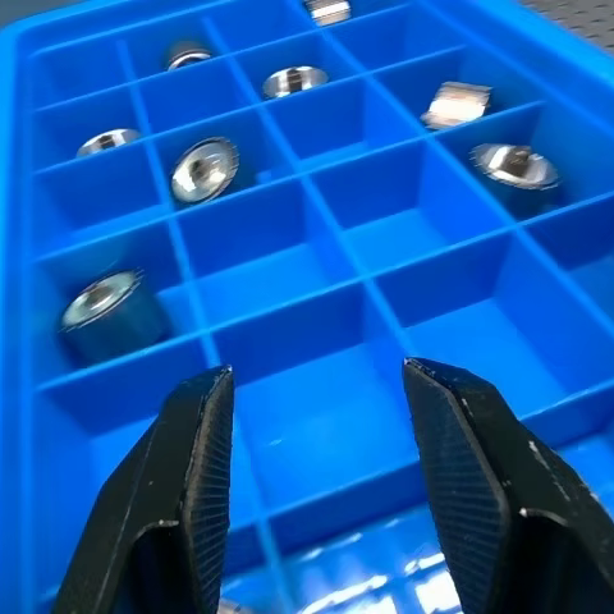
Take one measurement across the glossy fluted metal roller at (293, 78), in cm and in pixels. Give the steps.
True size ≈ 3.2 cm
Edges: (262, 88), (322, 71)
Size in the image = √((322 - 262)² + (88 - 71)²) = 62 px
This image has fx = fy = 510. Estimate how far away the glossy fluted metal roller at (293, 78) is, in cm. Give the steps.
Distance from the camera = focal length · true size / size in the image = 510 · 3.2 / 62 = 26.3 cm
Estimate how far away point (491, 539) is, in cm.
6.6
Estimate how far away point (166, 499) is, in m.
0.07
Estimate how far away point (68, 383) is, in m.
0.14
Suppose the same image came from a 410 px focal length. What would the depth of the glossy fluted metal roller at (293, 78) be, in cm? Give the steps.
Distance from the camera = focal length · true size / size in the image = 410 · 3.2 / 62 = 21.2 cm
